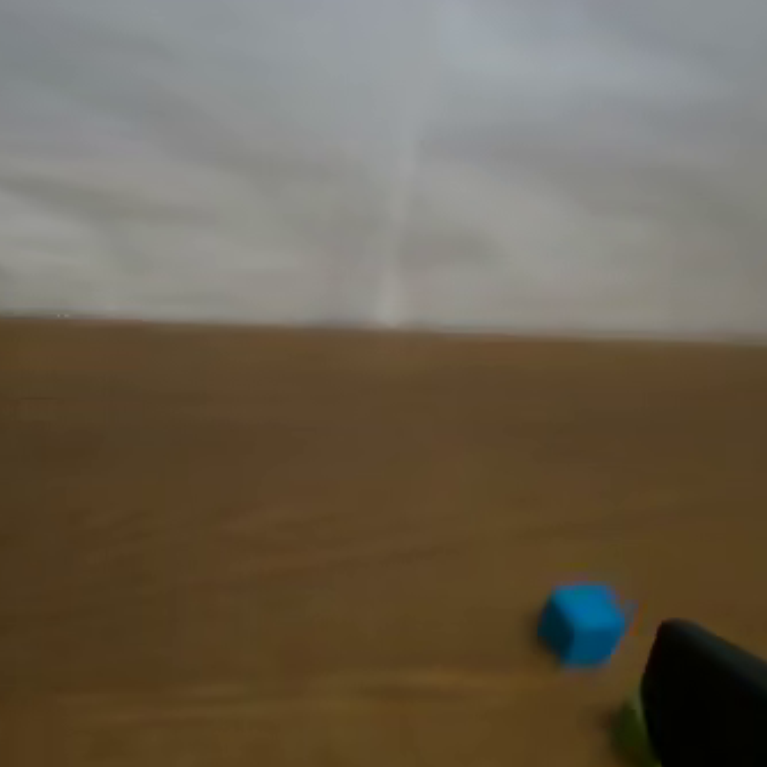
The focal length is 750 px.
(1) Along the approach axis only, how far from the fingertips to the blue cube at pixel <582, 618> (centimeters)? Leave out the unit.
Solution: 19.5
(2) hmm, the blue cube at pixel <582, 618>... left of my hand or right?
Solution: right
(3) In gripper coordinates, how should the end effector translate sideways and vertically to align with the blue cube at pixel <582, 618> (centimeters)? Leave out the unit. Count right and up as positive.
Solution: (12.7, -17.2)
